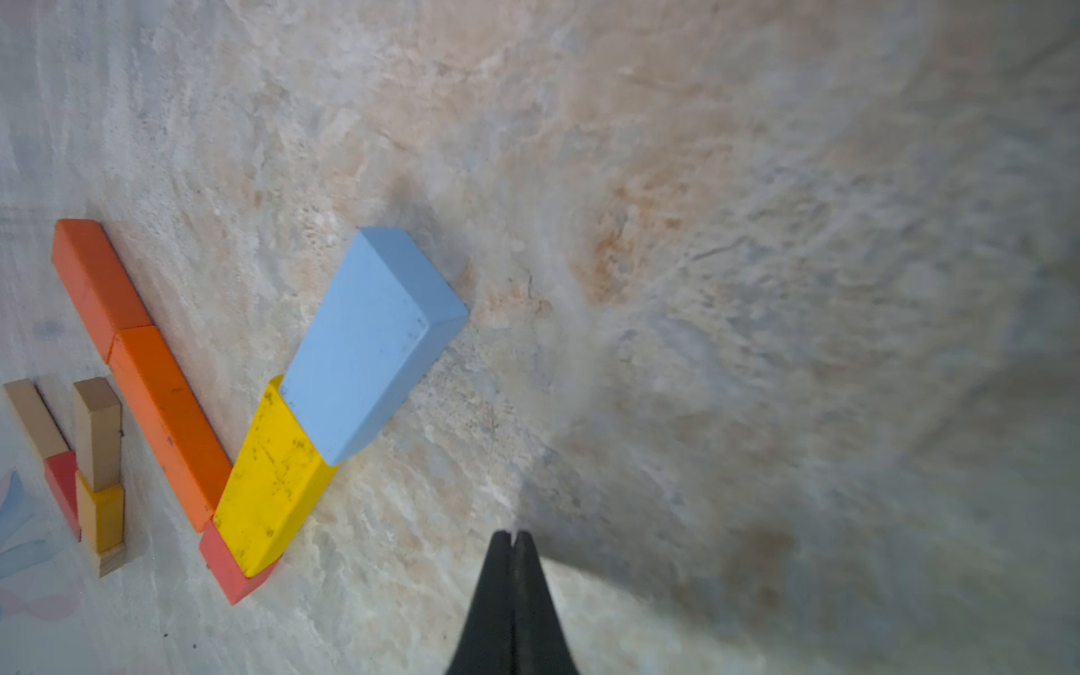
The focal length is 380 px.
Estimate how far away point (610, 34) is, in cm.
6.9
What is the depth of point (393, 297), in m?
0.09
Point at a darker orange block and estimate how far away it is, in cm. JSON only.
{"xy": [155, 390], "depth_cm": 16.7}
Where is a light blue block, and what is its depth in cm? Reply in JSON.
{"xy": [391, 315], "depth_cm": 9.0}
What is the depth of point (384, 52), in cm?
9.2
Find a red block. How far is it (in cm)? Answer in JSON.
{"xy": [238, 584], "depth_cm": 16.0}
